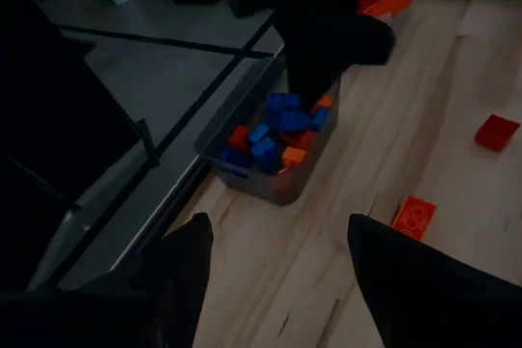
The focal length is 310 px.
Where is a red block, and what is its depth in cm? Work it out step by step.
Position in the image: (498, 130)
Edge pixels: (485, 147), (505, 119)
Span in the image = sqrt((505 - 485)^2 + (147 - 119)^2) = 34 px
Real span ≈ 3.9 cm
Distance from the camera = focal length * real span / span in the image = 310 * 3.9 / 34 = 35.6 cm
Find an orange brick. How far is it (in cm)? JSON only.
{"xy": [416, 214], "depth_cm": 33.9}
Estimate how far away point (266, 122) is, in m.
0.468
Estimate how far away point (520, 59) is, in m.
0.445
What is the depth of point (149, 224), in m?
0.429
